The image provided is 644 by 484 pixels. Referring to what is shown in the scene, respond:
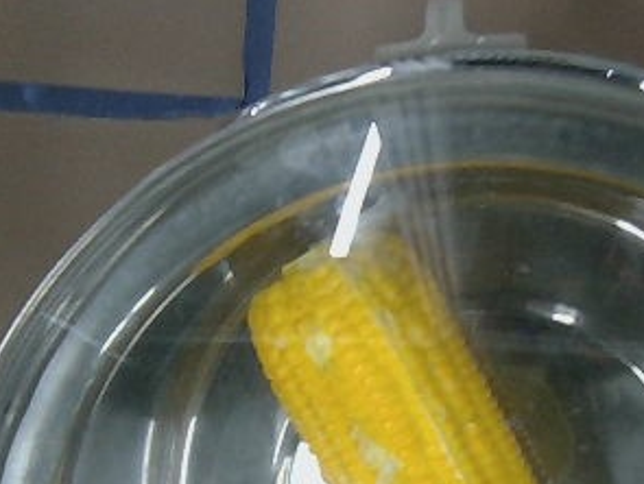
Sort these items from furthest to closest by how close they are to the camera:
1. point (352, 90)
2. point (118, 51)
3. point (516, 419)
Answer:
point (118, 51)
point (516, 419)
point (352, 90)

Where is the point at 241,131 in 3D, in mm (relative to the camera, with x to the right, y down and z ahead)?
(-16, -23, 217)

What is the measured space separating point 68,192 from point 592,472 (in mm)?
202

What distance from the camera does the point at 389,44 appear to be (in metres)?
0.34

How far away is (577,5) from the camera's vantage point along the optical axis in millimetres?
331

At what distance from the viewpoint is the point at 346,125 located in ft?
0.72

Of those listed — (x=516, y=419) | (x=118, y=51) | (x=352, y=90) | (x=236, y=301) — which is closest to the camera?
(x=352, y=90)

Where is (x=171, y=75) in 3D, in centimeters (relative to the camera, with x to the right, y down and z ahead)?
(-5.0, -5.6, 35.9)

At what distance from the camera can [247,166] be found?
0.22 meters

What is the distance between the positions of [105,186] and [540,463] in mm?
176

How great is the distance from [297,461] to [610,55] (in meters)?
0.17

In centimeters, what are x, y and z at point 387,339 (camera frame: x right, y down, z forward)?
(1.7, 2.5, 25.9)

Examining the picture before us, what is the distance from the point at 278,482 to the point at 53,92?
15.7 cm

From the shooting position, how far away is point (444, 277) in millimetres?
272

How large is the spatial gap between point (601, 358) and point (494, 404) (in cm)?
5.2

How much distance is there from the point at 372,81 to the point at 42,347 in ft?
0.30

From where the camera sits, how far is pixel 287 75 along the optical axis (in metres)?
0.35

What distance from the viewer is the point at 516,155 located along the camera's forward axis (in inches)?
8.55

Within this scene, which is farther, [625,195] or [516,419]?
[516,419]

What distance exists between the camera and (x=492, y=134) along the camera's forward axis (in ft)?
0.71

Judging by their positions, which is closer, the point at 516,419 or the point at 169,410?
the point at 169,410

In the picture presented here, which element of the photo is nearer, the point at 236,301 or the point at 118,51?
the point at 236,301

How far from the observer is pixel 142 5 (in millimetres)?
359
